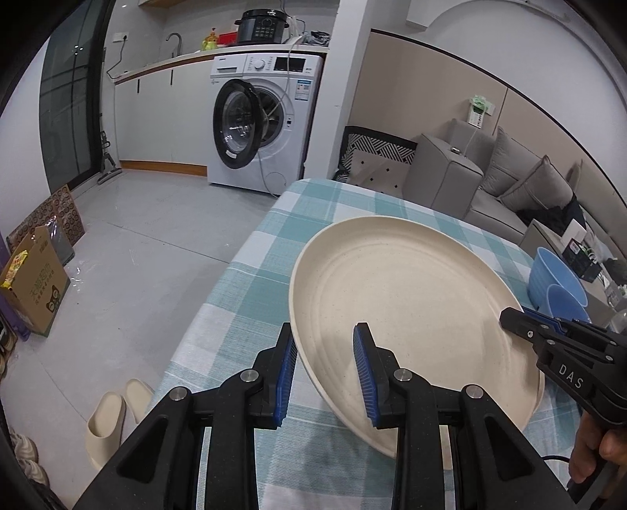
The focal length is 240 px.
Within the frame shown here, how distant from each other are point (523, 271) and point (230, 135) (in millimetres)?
1388

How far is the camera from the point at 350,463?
14.9 centimetres

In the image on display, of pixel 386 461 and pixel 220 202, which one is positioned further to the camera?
pixel 220 202

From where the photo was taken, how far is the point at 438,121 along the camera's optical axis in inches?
51.05

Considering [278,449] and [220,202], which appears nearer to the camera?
[278,449]

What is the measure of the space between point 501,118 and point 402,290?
1.905 meters

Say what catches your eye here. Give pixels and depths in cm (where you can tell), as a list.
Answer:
- floor [138,243]: 89.8 cm
- washing machine [266,117]
- slippers [114,416]

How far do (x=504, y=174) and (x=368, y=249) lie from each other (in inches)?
61.76

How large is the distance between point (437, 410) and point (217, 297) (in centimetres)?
24.0

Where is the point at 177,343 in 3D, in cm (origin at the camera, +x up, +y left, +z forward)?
(-22.9, 46.7, 64.0)

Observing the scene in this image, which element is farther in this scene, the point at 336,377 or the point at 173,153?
the point at 173,153

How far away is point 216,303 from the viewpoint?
0.239 m

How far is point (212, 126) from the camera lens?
1.086 meters

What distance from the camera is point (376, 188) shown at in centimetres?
171.5

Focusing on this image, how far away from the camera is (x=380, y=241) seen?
0.197 metres

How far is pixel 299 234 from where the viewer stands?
360mm

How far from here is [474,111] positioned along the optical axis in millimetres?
1117

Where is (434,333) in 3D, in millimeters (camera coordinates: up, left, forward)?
(-44, -78, 154)
